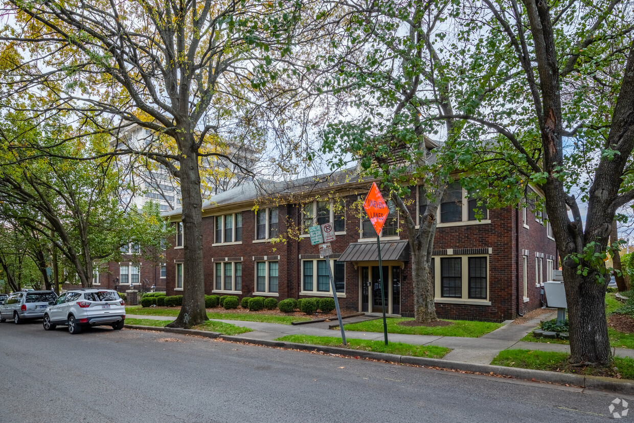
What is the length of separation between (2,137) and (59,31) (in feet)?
19.9

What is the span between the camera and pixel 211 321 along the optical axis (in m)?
15.1

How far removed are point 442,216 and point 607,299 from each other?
40.5 feet

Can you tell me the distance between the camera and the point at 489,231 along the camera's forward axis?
15.6 metres

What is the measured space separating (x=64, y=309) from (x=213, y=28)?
453 inches

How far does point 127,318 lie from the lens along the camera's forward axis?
19609mm

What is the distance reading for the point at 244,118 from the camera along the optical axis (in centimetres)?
1251

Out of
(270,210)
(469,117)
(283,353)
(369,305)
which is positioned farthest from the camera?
(270,210)

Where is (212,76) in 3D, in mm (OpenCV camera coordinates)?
(-3803, -4915, 15555)

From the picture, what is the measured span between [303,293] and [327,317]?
468cm

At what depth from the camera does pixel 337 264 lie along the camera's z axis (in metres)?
20.7

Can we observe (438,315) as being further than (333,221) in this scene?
No

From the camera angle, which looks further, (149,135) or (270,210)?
(270,210)

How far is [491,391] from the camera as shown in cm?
667

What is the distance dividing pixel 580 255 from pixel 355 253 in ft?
40.0

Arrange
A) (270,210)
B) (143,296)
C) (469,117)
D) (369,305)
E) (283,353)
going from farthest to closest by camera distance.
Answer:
(143,296) → (270,210) → (369,305) → (283,353) → (469,117)

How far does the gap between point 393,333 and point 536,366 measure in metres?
5.07

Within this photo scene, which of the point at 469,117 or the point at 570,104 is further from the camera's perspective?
the point at 570,104

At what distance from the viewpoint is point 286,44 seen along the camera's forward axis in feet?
27.3

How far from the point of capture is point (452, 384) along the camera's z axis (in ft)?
23.1

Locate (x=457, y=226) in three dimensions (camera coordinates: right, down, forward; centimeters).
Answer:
(538, 57, 1627)

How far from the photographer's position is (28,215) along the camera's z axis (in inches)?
958

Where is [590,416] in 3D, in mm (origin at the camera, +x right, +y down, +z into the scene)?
(3514, 2630, 5473)
